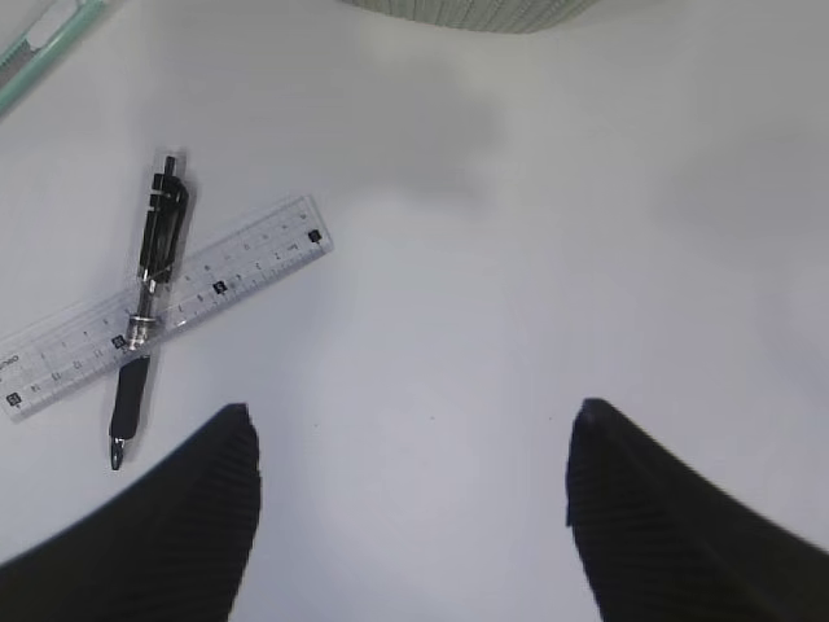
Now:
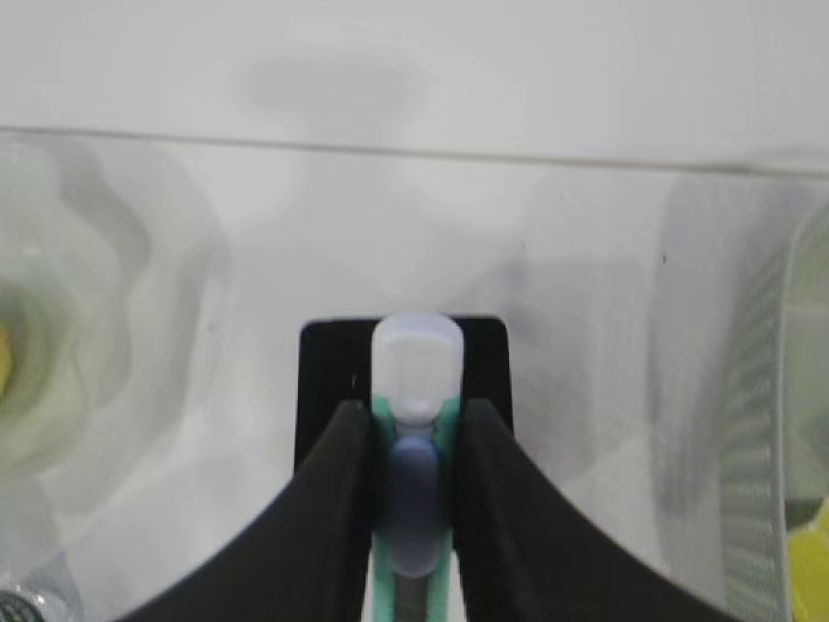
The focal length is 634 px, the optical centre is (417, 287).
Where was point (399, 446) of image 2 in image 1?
moved
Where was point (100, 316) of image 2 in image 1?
out of view
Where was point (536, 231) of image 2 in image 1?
out of view
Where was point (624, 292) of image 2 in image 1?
out of view
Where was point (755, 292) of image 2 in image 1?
out of view
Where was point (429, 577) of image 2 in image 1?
moved
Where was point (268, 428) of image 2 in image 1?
out of view
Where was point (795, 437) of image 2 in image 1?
out of view
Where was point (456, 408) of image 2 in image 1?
on the gripper
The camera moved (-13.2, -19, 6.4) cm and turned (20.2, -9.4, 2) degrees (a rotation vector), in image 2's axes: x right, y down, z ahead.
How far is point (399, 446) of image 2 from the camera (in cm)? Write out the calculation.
Same point in image 1: it moved, so can't triangulate
Estimated depth ≈ 10.7 cm
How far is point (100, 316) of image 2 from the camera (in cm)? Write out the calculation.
Same point in image 1: out of view, so can't triangulate
Estimated depth ≈ 34.7 cm
